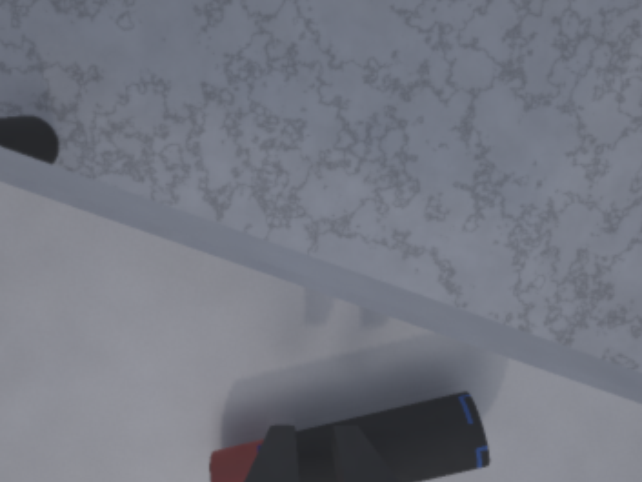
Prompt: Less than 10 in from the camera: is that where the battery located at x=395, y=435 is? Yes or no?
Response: Yes.

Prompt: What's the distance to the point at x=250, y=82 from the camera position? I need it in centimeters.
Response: Estimated at 103.3 cm.

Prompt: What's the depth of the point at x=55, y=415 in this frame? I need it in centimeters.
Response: 15.8 cm.

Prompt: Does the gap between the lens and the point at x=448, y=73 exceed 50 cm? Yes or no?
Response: Yes.

